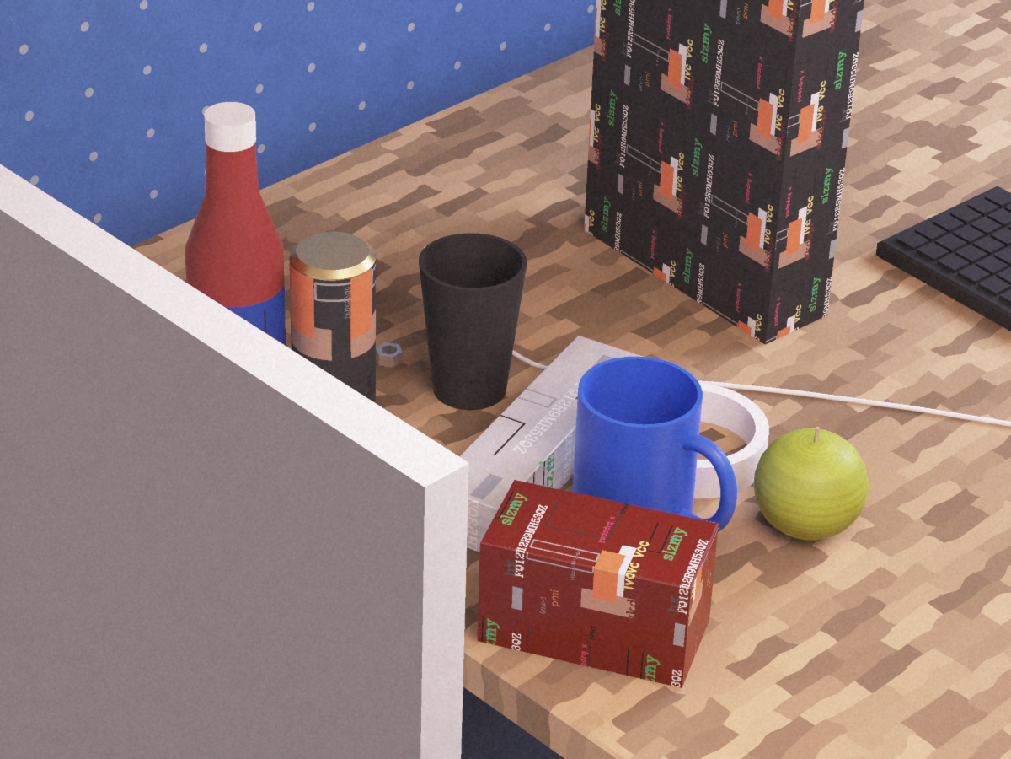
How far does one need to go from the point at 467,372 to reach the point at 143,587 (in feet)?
2.220

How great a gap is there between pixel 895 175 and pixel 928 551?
1.506 ft

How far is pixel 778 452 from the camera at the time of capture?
62.73 inches

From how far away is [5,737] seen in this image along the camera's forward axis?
1190 millimetres

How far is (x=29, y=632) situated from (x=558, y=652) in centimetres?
45.2

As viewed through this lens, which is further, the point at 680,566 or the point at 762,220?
the point at 762,220

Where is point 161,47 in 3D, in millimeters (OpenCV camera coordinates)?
(-267, -257, 2052)

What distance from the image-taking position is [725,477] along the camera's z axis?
1548 mm

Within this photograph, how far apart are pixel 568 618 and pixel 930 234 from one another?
529mm

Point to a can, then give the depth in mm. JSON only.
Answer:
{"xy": [335, 307], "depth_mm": 1615}

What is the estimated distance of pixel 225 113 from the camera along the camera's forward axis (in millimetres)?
1562

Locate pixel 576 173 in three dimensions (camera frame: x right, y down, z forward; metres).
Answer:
(0.053, -0.154, 1.978)

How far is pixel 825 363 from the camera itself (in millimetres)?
1777

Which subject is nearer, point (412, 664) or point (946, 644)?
point (412, 664)

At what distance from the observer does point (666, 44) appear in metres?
1.763

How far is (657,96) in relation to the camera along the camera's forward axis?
5.873 feet

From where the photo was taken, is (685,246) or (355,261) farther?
(685,246)

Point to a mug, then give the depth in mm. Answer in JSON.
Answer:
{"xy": [645, 450], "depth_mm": 1549}

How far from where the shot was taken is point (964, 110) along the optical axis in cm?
207.8
